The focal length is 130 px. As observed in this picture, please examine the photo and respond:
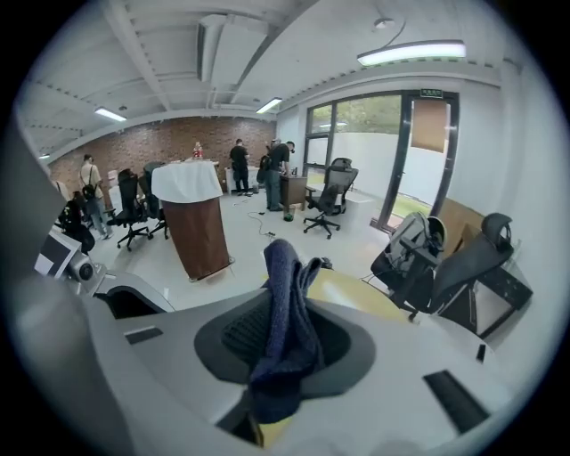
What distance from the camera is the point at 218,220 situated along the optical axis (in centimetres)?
98.5

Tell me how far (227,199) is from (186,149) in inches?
79.35

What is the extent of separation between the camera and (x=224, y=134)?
345.8cm

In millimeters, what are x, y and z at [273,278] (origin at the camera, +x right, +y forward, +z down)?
(-10, 97, 40)

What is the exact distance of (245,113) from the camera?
3422mm

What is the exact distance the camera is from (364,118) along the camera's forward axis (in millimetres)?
2008

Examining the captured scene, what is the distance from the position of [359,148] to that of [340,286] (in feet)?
9.56

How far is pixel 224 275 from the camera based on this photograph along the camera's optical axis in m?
1.26

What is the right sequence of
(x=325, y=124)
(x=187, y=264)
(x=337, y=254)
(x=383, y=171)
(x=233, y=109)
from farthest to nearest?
(x=233, y=109) > (x=325, y=124) > (x=383, y=171) > (x=337, y=254) > (x=187, y=264)

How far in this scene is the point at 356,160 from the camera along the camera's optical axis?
2447 mm

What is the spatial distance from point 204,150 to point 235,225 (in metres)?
2.98

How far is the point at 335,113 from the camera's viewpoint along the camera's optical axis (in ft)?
8.12

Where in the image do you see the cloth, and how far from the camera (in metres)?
[287, 324], 0.079 metres

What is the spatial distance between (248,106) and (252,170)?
203.5 centimetres

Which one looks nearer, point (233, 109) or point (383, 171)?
point (383, 171)

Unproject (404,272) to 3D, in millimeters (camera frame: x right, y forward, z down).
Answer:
(713, 627, 287)

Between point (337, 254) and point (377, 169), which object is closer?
point (337, 254)

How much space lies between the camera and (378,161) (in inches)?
81.27
